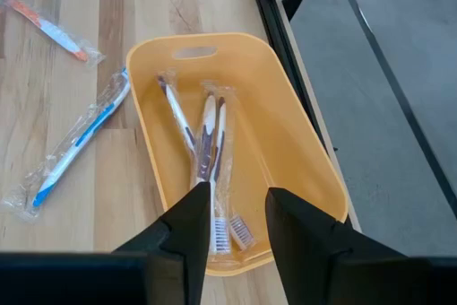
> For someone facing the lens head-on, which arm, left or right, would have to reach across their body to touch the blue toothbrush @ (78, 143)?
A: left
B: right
A
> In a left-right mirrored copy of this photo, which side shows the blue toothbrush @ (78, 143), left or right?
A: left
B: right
B
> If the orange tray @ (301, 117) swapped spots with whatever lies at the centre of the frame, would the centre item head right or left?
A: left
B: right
B
